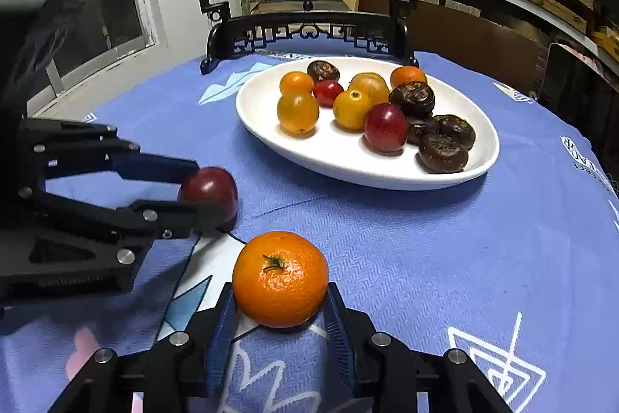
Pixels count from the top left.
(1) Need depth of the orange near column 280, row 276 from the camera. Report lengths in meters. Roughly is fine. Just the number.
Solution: 0.10
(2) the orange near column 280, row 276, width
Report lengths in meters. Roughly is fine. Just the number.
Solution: 0.04
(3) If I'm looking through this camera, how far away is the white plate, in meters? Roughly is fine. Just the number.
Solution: 0.20
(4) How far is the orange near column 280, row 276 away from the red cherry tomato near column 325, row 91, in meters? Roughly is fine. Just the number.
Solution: 0.21
